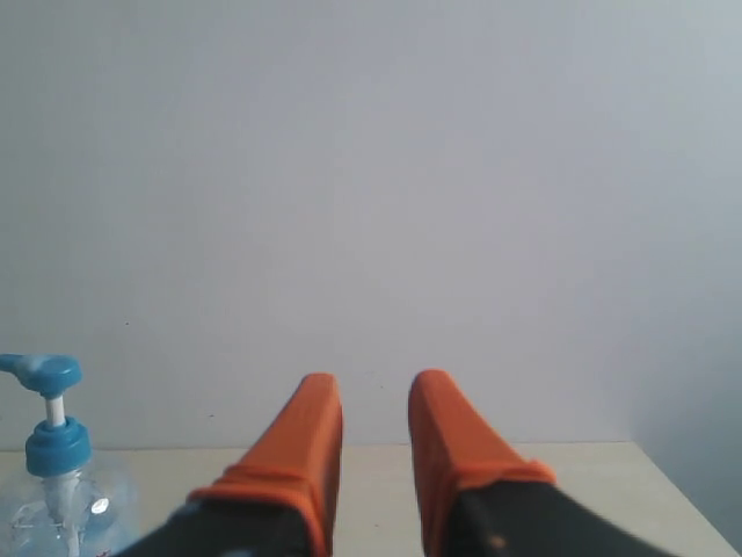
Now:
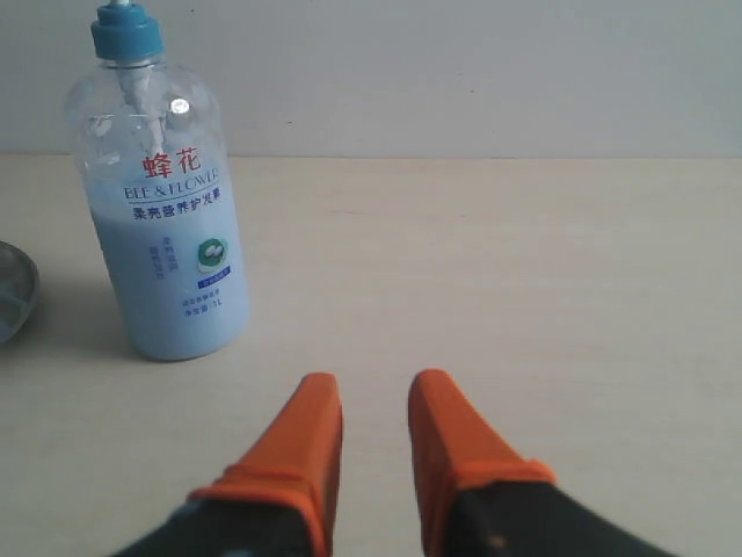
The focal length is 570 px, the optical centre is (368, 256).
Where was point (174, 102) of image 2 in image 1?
[95, 505]
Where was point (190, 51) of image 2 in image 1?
[120, 358]
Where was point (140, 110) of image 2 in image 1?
[62, 522]
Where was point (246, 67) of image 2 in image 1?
[172, 371]
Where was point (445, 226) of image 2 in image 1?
[358, 542]
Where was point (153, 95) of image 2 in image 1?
[75, 509]
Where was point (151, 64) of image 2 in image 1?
[77, 473]
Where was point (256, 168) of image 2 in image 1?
[175, 467]
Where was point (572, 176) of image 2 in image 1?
hidden
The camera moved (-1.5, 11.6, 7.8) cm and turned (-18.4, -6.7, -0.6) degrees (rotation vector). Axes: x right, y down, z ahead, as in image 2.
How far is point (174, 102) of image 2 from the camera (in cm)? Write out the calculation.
Match in image 1: (95, 505)
Lens distortion: small
Corrected for the turn = (95, 505) rotated by (18.4, 6.7, 0.6) degrees = (189, 299)
Disparity in y = 299 - 102 = 197 px
Pixels from centre = 299 - 256 = 43 px
Depth = (focal length · move down - pixels from centre · move ahead) / disparity = (570 · 11.6 - 43 · 7.8) / 197 = (6612 - 335.4) / 197 = 6276.6 / 197 = 31.9 cm
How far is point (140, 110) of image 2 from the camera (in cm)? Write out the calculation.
Match in image 1: (62, 522)
Lens distortion: small
Corrected for the turn = (62, 522) rotated by (18.4, 6.7, 0.6) degrees = (163, 312)
Disparity in y = 312 - 110 = 202 px
Pixels from centre = 312 - 256 = 56 px
Depth = (focal length · move down - pixels from centre · move ahead) / disparity = (570 · 11.6 - 56 · 7.8) / 202 = (6612 - 436.8) / 202 = 6175.2 / 202 = 30.6 cm
